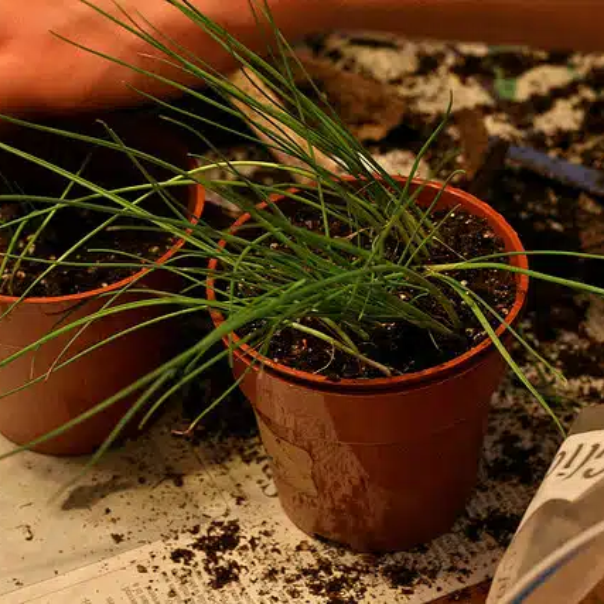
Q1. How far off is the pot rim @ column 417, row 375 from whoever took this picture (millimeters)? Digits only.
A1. 508

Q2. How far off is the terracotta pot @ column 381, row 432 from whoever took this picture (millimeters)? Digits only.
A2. 520

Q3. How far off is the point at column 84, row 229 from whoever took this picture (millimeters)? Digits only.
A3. 611

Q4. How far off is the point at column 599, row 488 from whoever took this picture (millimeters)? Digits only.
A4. 473

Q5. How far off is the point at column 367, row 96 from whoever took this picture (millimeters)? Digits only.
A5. 750

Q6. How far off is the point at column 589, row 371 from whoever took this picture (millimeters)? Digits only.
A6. 635

